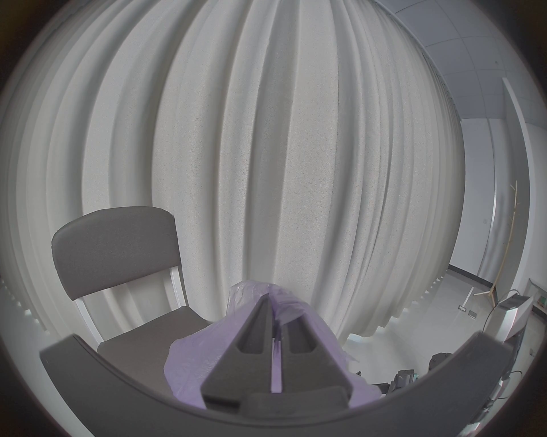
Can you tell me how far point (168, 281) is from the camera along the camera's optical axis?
0.459 meters

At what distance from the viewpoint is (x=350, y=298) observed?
1.526ft

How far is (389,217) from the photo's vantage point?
0.524 meters

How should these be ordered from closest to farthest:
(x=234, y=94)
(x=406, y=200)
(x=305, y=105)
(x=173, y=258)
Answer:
(x=234, y=94)
(x=305, y=105)
(x=173, y=258)
(x=406, y=200)

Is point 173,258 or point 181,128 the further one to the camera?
point 173,258

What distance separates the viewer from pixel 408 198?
20.25 inches

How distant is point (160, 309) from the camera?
17.05 inches

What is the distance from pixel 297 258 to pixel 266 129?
359 millimetres

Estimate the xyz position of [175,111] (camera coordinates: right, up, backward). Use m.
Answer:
(-0.297, 0.327, -0.334)

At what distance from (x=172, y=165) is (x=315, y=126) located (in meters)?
0.409

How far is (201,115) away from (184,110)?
5.7 centimetres

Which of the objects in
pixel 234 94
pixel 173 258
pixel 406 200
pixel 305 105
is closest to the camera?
pixel 234 94

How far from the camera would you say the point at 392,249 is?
610 mm

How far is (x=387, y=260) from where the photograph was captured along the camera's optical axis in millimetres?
631

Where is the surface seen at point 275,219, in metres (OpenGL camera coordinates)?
(0.008, -0.001, -0.427)

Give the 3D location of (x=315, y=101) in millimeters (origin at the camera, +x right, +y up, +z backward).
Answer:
(119, 329, -338)

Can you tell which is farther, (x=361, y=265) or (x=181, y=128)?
(x=361, y=265)

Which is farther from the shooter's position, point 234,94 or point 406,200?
point 406,200

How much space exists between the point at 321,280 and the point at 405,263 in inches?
23.26

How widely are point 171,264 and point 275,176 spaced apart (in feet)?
1.427

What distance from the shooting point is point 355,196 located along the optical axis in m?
0.392

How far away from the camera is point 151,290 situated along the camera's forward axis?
1.331 feet

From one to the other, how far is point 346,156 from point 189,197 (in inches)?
18.12
